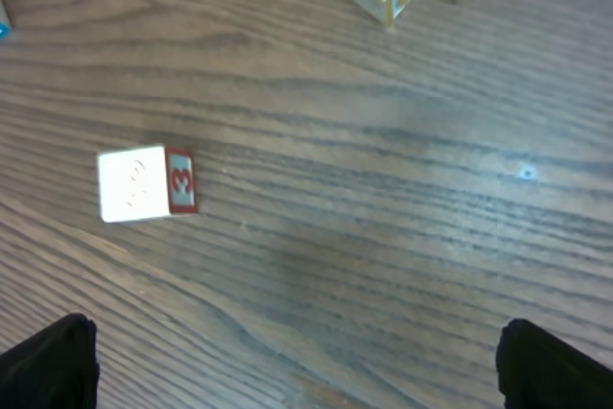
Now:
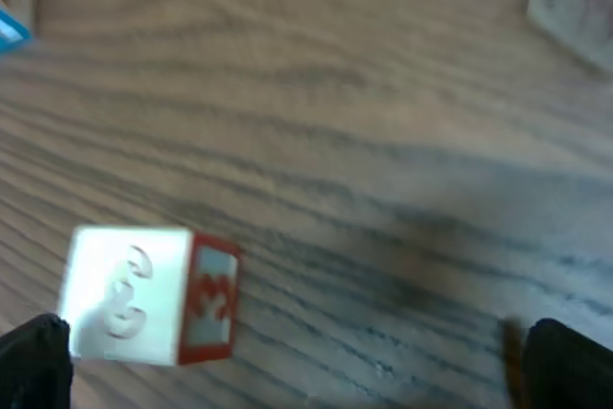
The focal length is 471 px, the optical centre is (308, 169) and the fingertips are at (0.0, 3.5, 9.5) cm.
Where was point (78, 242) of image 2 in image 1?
[100, 161]
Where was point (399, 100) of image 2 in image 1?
[271, 50]
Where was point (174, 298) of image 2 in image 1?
[162, 181]
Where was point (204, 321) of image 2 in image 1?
[180, 193]
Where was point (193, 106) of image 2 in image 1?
[144, 69]
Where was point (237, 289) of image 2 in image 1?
[194, 175]
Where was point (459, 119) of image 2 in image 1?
[306, 58]
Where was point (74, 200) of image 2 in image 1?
[79, 141]
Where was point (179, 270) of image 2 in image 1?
[162, 167]
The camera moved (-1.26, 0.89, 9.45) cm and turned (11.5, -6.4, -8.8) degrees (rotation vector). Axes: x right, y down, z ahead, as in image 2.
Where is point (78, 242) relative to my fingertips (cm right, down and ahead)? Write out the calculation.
In image 1: (100, 161)
Lens distortion: small
Without the rotation = (100, 161) rotated by (-11.5, 6.4, 8.8) degrees = (155, 227)
Parallax in x = 155 - 78 = 77 px
Pixels from centre = 155 - 308 = -153 px
Depth = (focal length * move right - pixels from centre * move ahead) / parallax = (471 * (-1.26) - (-153) * 9.45) / 77 = (-593.46 - (-1445.85)) / 77 = 852.39 / 77 = 11.1 cm
Right of the camera = (x - centre x) * depth / focal length = (78 - 308) * 11.1 / 471 = -5.4 cm
Down from the camera = (y - centre y) * depth / focal length = (242 - 169) * 11.1 / 471 = 1.7 cm
From the fingertips = (right, down, depth) - fingertips = (-5.4, 1.7, 11.1) - (0.0, 3.5, 9.5) = (-5.4, -1.8, 1.6) cm
Is that point where the fingertips would close? no
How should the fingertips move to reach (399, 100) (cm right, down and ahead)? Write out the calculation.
In image 1: (271, 50)
Lens distortion: small
Without the rotation = (271, 50) rotated by (-11.5, 6.4, 8.8) degrees = (335, 147)
Parallax in x = 335 - 399 = -64 px
Pixels from centre = 335 - 308 = 27 px
Depth = (focal length * move right - pixels from centre * move ahead) / parallax = (471 * (-1.26) - 27 * 9.45) / (-64) = (-593.46 - 255.15) / (-64) = -848.61 / (-64) = 13.3 cm
Right of the camera = (x - centre x) * depth / focal length = (399 - 308) * 13.3 / 471 = 2.6 cm
Down from the camera = (y - centre y) * depth / focal length = (100 - 169) * 13.3 / 471 = -1.9 cm
From the fingertips = (right, down, depth) - fingertips = (2.6, -1.9, 13.3) - (0.0, 3.5, 9.5) = (2.6, -5.4, 3.8) cm
Is that point where the fingertips would close? no
